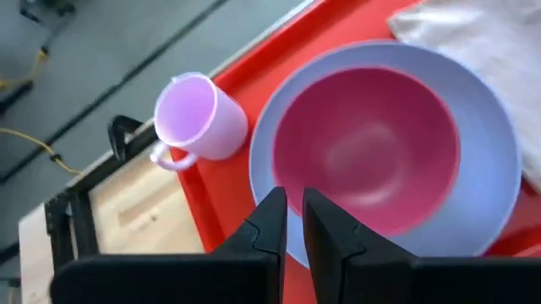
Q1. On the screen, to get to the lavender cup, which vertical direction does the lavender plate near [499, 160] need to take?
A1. Up

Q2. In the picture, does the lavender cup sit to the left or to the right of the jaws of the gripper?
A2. Left

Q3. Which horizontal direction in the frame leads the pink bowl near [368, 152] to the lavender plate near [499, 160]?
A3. Right

